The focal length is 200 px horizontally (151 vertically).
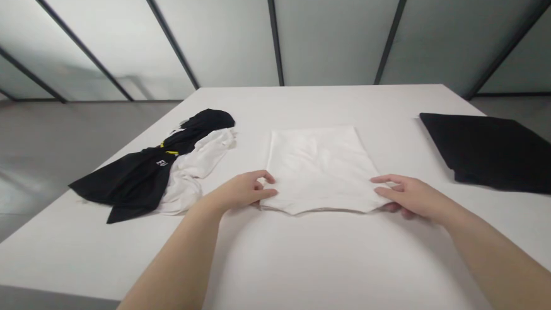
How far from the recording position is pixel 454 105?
2.191 ft

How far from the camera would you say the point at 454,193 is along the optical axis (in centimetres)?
39.4

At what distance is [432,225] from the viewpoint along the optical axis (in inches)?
14.71

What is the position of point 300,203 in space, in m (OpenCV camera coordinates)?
(0.055, 0.136, 0.437)

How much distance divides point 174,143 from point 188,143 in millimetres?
54

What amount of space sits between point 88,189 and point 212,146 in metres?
0.333

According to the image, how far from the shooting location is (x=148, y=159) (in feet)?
1.980

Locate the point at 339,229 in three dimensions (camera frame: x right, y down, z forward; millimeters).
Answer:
(126, 189, 397)

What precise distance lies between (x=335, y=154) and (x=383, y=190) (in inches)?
6.69

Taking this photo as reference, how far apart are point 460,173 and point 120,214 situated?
783mm

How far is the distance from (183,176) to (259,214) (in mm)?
246

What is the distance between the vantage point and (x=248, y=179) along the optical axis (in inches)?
16.98

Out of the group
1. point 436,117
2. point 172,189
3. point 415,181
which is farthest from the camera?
point 436,117

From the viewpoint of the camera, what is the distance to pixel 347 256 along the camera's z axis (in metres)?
0.366

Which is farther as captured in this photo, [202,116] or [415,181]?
[202,116]

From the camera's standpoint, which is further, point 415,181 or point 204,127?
point 204,127

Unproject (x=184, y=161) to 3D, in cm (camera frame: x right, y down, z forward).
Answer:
(-25.4, 2.0, 57.9)

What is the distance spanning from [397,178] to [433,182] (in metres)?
0.112

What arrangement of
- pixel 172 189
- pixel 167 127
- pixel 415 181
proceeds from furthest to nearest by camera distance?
pixel 167 127
pixel 172 189
pixel 415 181

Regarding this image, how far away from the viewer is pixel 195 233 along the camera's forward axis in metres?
0.346

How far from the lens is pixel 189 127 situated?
0.705 m

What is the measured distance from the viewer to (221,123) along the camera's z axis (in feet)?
2.344
